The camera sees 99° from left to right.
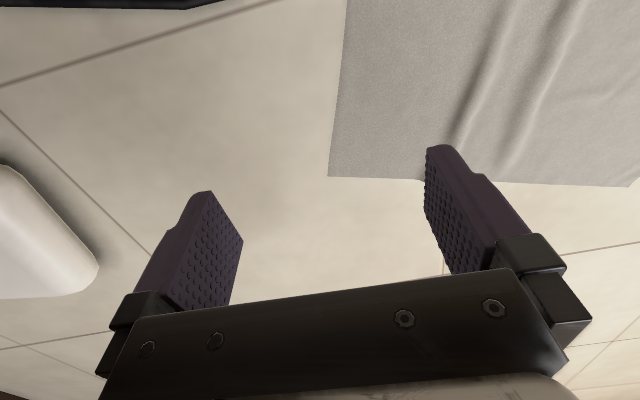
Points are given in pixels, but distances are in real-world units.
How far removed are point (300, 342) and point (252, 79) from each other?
357 mm

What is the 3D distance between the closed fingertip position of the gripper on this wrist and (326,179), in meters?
0.331

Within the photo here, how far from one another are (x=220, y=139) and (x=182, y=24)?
145 mm

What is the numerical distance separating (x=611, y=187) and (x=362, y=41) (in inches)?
20.88

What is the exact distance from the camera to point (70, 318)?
2.357 ft

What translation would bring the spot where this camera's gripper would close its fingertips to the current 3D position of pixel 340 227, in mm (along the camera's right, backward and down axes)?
(39, -405, 53)

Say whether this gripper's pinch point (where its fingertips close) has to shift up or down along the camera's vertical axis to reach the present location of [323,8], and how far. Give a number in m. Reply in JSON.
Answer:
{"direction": "up", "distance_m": 0.214}

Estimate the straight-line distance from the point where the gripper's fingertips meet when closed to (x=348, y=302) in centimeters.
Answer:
7.2

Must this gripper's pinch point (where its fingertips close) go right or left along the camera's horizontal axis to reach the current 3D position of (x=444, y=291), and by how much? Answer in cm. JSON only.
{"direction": "right", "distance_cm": 2.6}

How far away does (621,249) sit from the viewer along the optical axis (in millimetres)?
617

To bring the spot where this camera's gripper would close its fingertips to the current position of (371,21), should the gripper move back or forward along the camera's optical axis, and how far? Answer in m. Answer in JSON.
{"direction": "forward", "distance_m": 0.185}

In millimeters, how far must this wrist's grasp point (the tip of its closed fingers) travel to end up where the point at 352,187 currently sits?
347

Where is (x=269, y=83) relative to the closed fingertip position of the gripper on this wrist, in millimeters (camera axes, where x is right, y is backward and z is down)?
(-67, -225, -151)

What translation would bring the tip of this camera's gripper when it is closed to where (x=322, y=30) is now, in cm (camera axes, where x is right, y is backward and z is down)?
(0.2, -18.9, -19.8)

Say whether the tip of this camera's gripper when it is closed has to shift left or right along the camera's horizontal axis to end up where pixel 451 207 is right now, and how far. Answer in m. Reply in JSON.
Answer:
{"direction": "right", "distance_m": 0.044}

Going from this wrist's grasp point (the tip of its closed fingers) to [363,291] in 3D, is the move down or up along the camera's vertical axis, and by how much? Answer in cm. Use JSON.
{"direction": "down", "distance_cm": 2.1}

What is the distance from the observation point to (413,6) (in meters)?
0.308

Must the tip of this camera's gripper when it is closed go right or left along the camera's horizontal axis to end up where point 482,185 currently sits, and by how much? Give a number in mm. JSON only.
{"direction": "right", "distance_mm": 52}

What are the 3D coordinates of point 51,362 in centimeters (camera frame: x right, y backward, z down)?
(-87.1, -89.2, 52.7)

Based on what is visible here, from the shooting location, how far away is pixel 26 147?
15.81 inches
